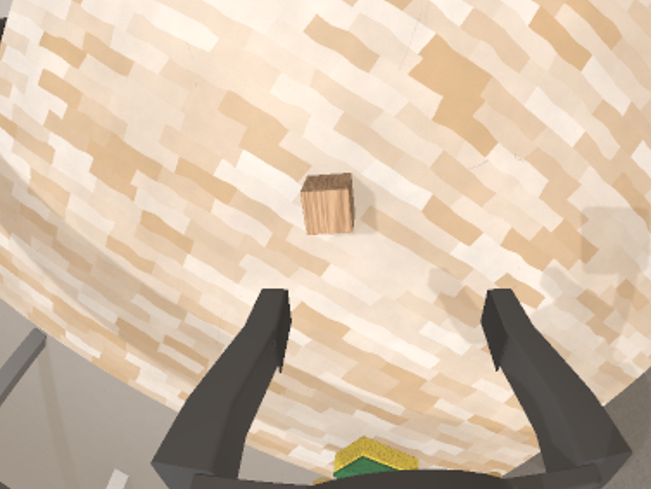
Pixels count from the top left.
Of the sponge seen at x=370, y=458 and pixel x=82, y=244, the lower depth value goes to pixel x=82, y=244.
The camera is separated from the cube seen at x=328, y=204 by 10 inches.
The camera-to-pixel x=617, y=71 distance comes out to 9 inches.
